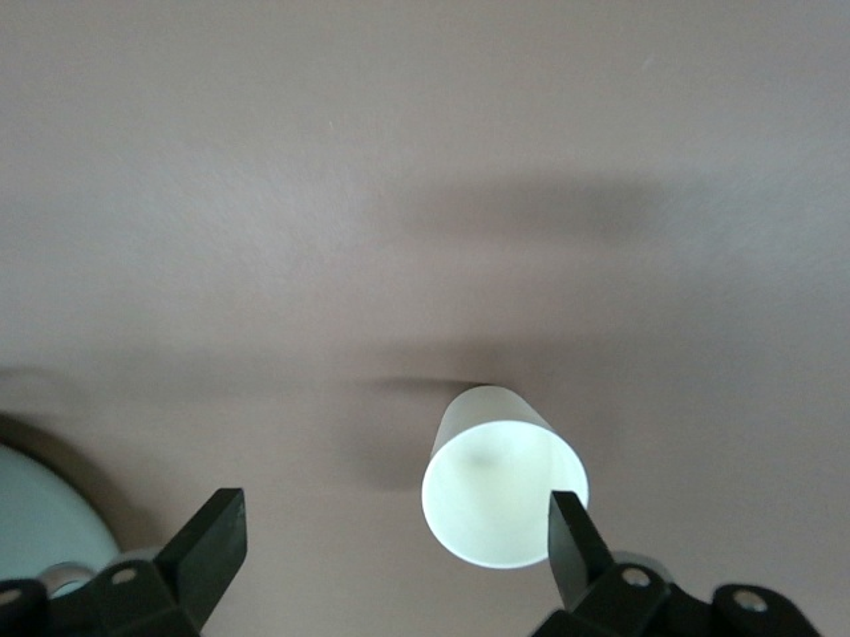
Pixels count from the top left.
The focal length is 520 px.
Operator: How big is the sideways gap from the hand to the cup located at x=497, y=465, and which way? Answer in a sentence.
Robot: Measured left/right from the fingertips, the cup located at x=497, y=465 sits 52 millimeters to the right.
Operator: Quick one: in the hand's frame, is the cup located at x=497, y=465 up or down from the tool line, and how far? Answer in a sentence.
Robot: The up/down offset of the cup located at x=497, y=465 from the tool axis, in the gripper frame, is 39 millimeters down.
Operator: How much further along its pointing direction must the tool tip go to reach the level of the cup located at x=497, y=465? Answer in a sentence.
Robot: The forward offset of the cup located at x=497, y=465 from the gripper's fingertips along the gripper's pointing direction is 153 millimeters.
